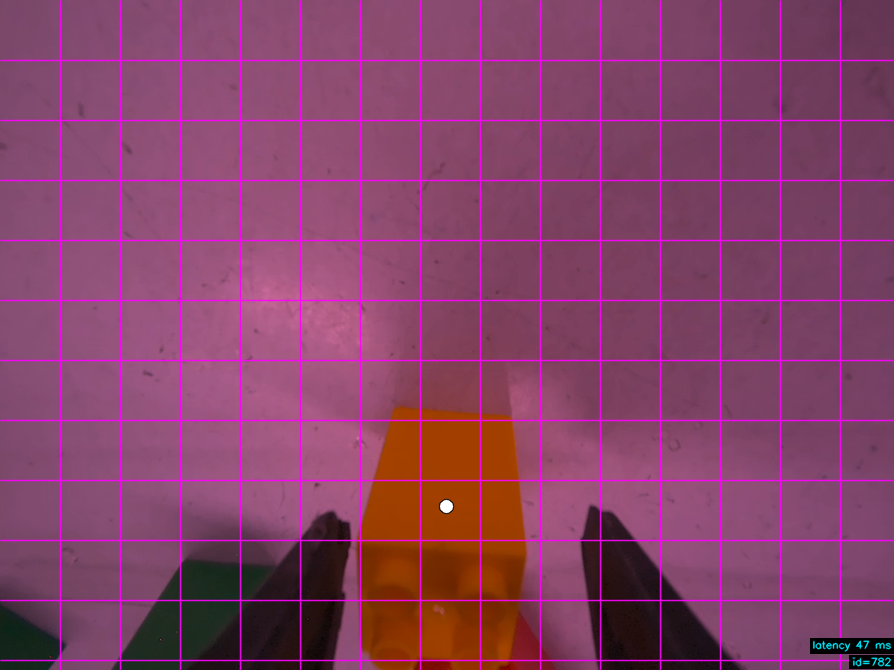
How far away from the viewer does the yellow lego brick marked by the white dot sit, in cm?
8.7
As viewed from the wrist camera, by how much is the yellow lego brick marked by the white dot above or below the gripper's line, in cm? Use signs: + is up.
1.3
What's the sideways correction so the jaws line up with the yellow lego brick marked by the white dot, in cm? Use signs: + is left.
0.5
